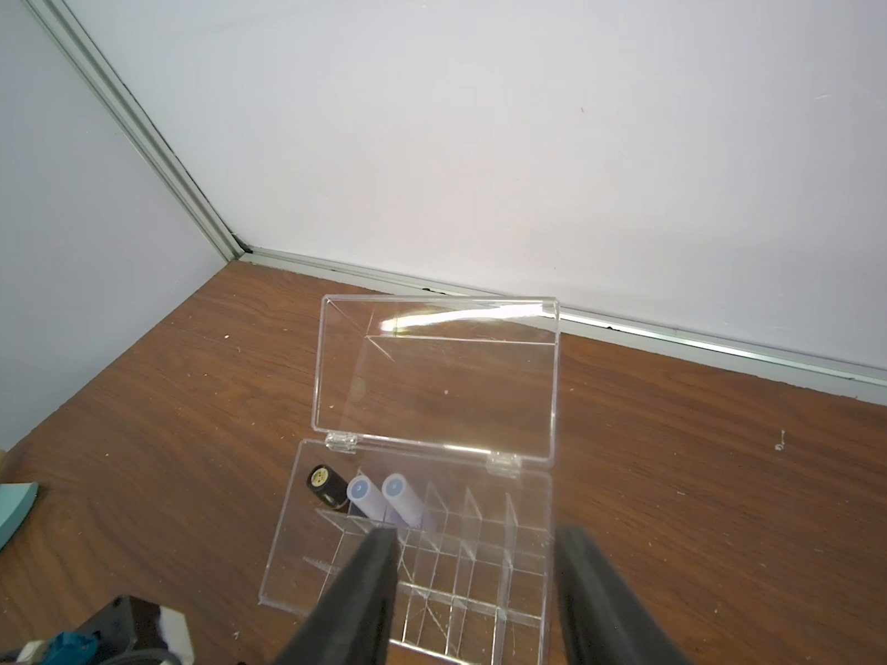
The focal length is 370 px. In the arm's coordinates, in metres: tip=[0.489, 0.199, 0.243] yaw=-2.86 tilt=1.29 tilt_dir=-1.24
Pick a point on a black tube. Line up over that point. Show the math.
Black tube: pixel (322, 482)
Where the gripper would land: below the picture
Error right in the picture ≈ -0.131 m
Error up in the picture ≈ 0.095 m
Picture right, in the arm's axes = (cos(yaw), sin(yaw)) = (cos(-2.86), sin(-2.86)) = (-0.961, -0.278)
Picture up, in the arm's axes = (-sin(yaw), cos(yaw)) = (0.278, -0.961)
Move = error right × picture right + error up × picture up = -0.131 × (-0.961, -0.278) + 0.095 × (0.278, -0.961) = (0.152, -0.055) m
Target = tip + move = (0.489, 0.199) + (0.152, -0.055) = (0.641, 0.144) m
Length of the move = √(0.152² + (-0.055)²) = 0.162 m
Lined up already (within 0.02 m)? 0.162 ≥ 0.02, so no
